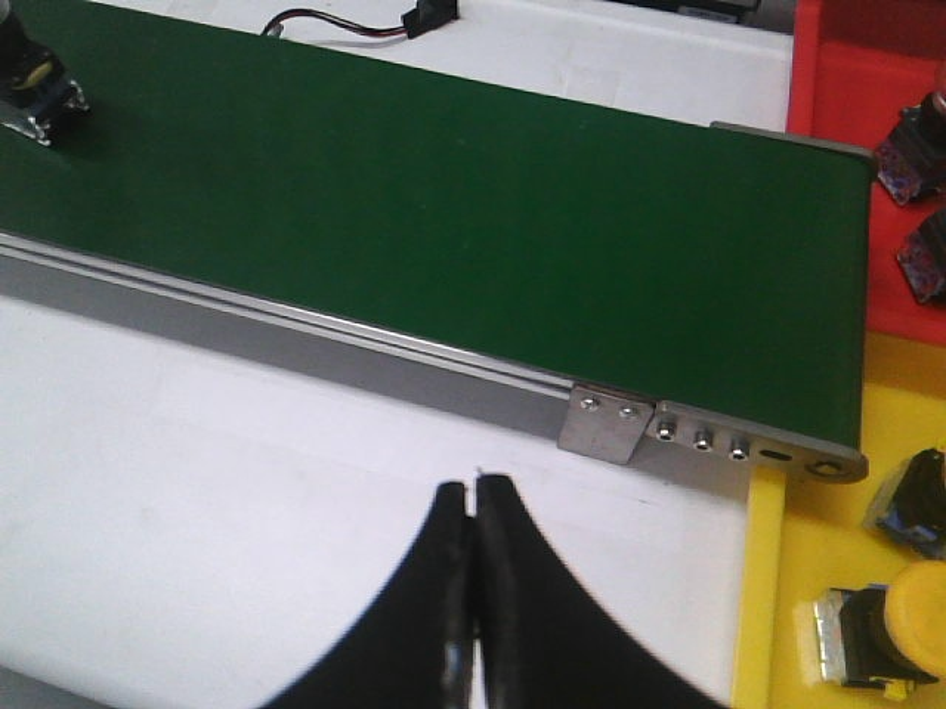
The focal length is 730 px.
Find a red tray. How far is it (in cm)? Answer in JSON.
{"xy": [868, 55], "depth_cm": 47.5}
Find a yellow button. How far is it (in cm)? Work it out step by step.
Location: (914, 606)
Endpoints: (914, 563), (914, 662)
Apparent span = 662 - 563 = 99 px
Real span ≈ 3.2 cm
Depth = focal length * real span / apparent span = 730 * 3.2 / 99 = 23.6 cm
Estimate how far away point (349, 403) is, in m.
0.363
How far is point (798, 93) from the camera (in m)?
0.423
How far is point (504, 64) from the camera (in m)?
0.475
